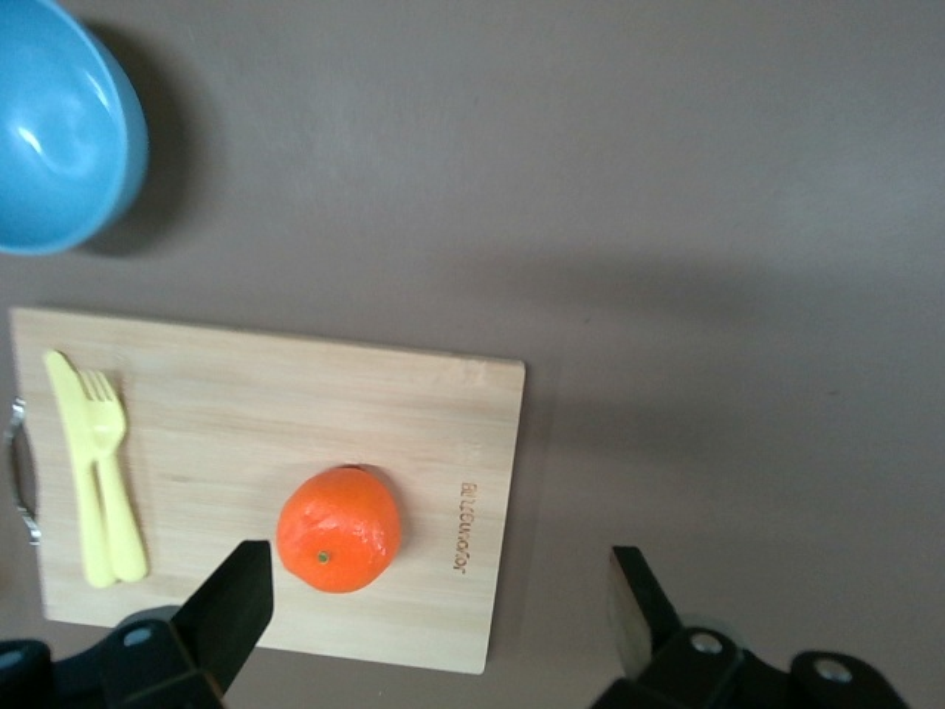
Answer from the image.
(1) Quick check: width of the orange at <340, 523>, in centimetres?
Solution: Somewhere near 7.3 centimetres.
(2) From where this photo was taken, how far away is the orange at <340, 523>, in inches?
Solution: 13.3 inches.
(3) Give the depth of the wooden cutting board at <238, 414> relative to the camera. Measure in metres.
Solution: 0.376 metres or so.
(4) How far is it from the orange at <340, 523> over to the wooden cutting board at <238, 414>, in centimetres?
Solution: Close to 10.5 centimetres.
